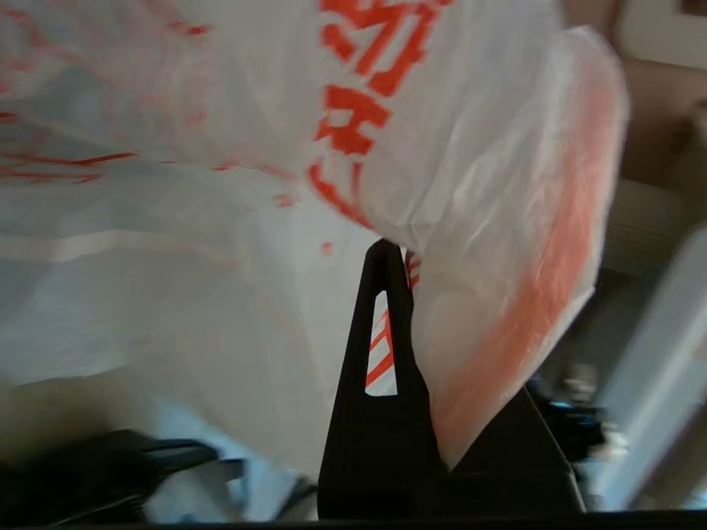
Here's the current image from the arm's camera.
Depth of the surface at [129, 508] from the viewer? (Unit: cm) 50.3 cm
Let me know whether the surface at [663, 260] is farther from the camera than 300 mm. yes
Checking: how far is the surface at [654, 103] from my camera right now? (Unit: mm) 810 mm
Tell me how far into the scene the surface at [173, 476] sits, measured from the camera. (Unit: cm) 55.1 cm
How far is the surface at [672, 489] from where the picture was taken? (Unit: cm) 112.3 cm
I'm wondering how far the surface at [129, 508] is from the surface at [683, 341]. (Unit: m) 0.682 m
